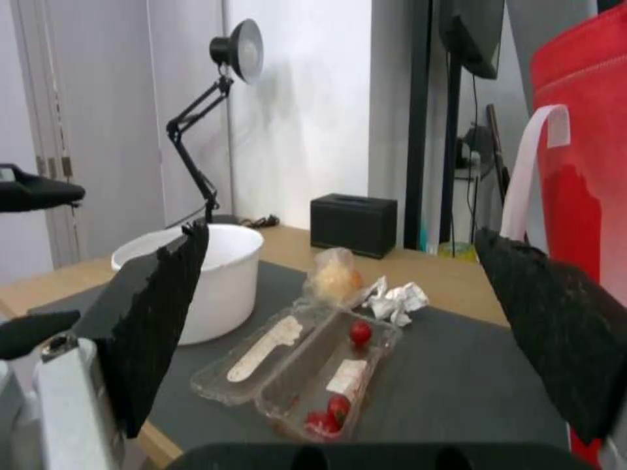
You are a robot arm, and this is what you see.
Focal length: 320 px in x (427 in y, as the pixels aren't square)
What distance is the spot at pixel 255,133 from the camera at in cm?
110.3 centimetres from the camera.

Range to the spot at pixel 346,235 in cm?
About 81.8 centimetres from the camera.

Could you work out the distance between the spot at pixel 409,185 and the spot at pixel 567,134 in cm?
About 75.0 centimetres, straight-line.

